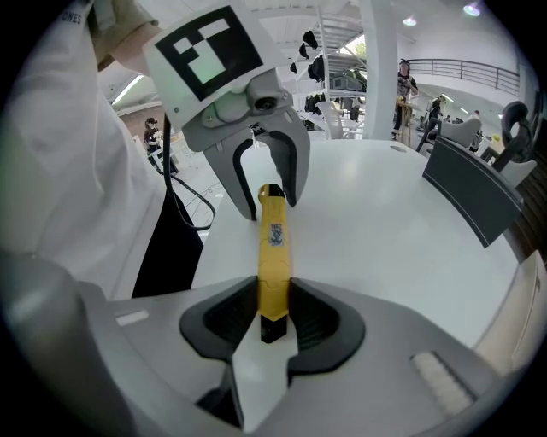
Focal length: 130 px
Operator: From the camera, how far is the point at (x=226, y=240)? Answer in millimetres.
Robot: 155
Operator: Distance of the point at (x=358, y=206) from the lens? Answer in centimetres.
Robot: 16.7
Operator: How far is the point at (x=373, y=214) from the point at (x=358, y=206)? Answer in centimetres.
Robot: 2.5
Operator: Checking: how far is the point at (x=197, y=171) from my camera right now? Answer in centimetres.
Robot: 212.0
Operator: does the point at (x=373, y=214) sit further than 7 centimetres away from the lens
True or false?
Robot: true
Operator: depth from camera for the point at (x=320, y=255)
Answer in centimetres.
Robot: 12.7
